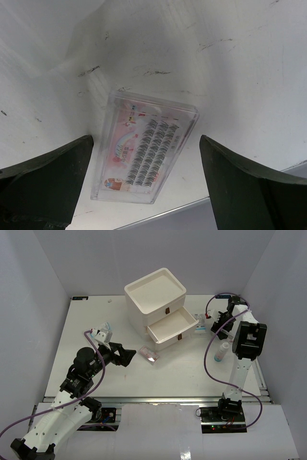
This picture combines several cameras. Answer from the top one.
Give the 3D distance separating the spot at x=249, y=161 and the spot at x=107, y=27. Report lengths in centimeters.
10.3 cm
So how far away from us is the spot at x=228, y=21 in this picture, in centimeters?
10.6 cm
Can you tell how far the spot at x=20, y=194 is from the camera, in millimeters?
68 mm
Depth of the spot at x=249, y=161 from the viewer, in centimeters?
9.3 cm
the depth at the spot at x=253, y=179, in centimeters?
7.0 cm
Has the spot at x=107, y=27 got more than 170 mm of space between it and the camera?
No
